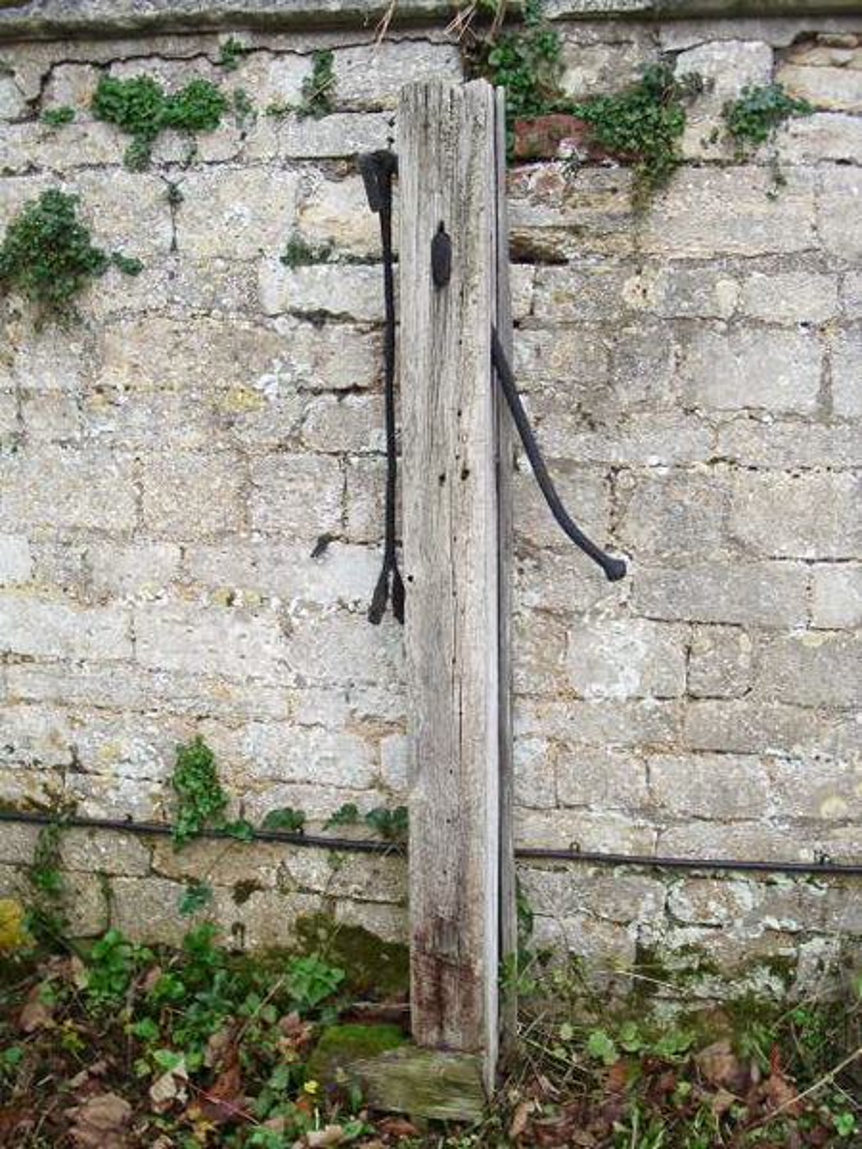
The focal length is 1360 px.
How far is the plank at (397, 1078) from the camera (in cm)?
259.9
